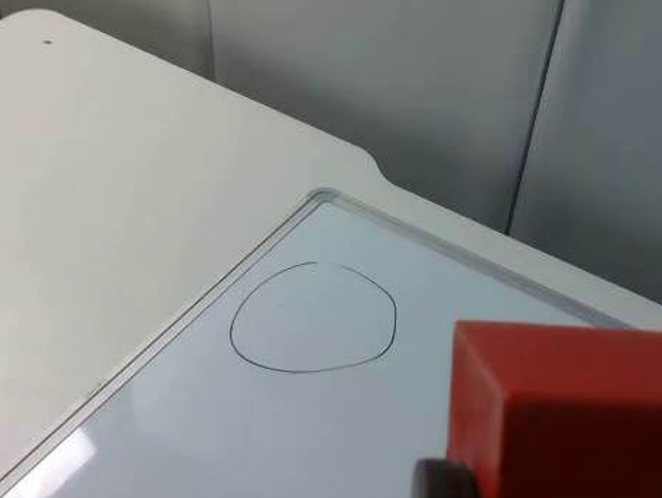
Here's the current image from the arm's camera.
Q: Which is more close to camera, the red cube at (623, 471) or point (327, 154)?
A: The red cube at (623, 471).
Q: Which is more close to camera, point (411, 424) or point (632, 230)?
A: Point (411, 424).
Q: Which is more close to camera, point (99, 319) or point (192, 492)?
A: Point (192, 492).
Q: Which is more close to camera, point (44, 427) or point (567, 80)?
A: Point (44, 427).
